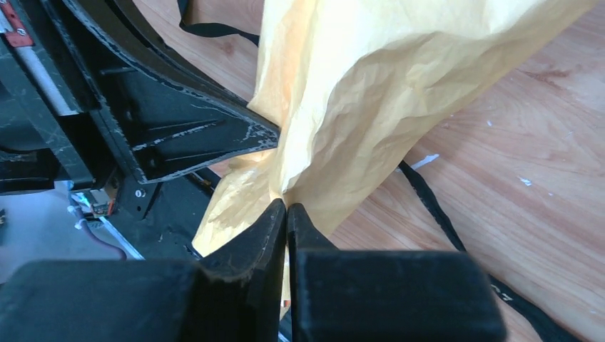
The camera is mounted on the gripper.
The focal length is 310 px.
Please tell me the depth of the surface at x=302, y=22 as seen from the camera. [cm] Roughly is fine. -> 16 cm.
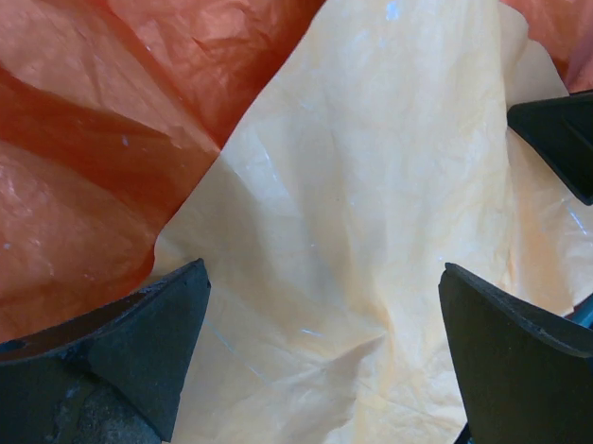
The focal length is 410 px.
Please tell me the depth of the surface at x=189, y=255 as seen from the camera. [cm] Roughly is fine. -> 15 cm.
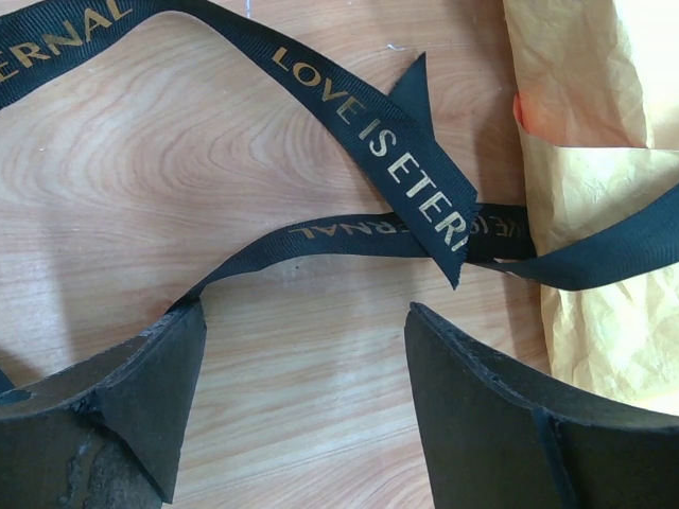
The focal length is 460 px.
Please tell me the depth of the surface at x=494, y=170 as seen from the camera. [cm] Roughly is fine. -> 19 cm.
